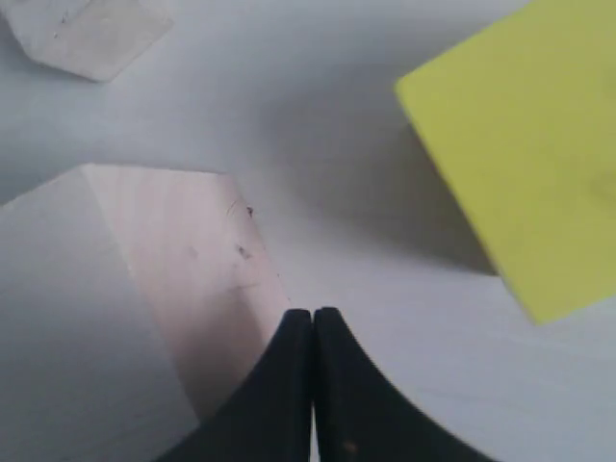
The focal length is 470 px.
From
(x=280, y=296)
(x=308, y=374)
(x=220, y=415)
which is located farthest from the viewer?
(x=280, y=296)

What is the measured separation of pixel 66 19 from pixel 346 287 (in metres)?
0.13

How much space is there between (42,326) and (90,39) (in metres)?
0.10

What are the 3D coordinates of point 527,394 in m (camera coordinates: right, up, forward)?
(0.073, -0.060, 0.158)

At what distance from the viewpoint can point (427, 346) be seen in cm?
16.6

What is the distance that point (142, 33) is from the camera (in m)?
0.18

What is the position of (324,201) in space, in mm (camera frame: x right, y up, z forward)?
(7, 4, 173)

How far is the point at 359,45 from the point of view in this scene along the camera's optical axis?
16.9 centimetres

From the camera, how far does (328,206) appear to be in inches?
6.80

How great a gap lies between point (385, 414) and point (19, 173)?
201 millimetres

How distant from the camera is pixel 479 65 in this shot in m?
0.10

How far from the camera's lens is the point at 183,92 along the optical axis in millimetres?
187

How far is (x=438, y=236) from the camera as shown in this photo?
16.4 cm

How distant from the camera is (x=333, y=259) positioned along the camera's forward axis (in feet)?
0.57

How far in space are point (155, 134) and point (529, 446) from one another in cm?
17.6

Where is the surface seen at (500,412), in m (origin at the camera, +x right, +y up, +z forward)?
(0.065, -0.067, 0.160)

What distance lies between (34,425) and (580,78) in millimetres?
143

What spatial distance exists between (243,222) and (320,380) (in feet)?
0.28

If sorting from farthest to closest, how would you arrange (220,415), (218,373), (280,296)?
(280,296), (218,373), (220,415)

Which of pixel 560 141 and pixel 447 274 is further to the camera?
pixel 447 274

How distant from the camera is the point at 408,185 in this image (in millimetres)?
165

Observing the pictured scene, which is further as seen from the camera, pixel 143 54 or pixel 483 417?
pixel 143 54

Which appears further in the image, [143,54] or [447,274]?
[143,54]
